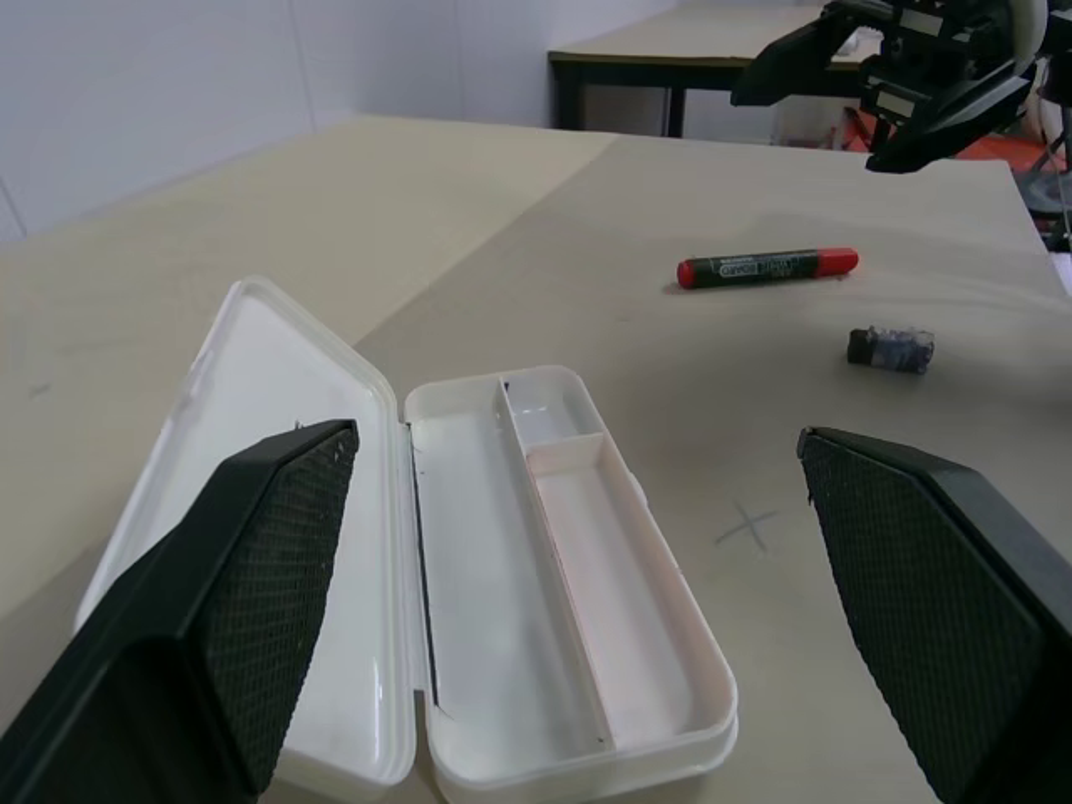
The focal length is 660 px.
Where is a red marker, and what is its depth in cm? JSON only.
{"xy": [766, 265], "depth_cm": 45.4}
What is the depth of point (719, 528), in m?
0.278
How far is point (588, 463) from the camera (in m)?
0.297
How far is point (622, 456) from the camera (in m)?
0.317
